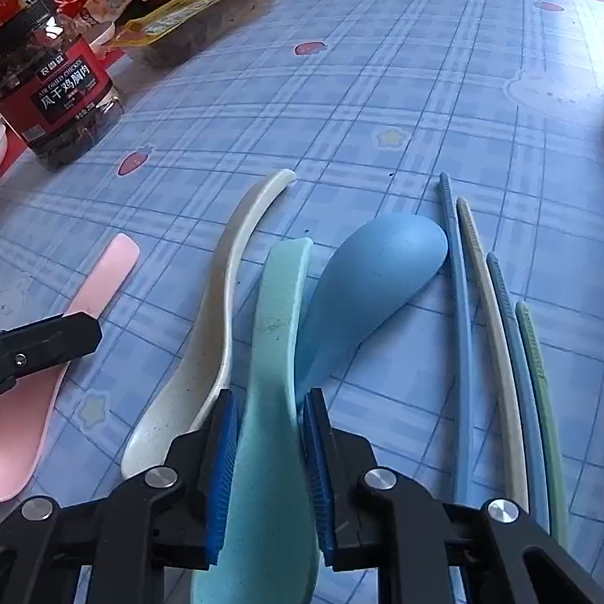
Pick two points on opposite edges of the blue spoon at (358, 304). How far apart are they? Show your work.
True size ≈ 2.6 cm
Opposite edges: (324, 269), (379, 325)
Size in pixels = √((379 - 324)² + (325 - 269)²) = 78 px
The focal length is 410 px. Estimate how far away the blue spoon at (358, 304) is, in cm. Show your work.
Depth = focal length × true size / size in pixels = 410 × 2.6 / 78 = 13.7 cm
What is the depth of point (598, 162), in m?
0.139
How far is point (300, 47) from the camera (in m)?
0.285
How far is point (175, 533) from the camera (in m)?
0.066
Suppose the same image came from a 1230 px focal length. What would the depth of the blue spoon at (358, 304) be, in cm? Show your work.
Depth = focal length × true size / size in pixels = 1230 × 2.6 / 78 = 41.0 cm
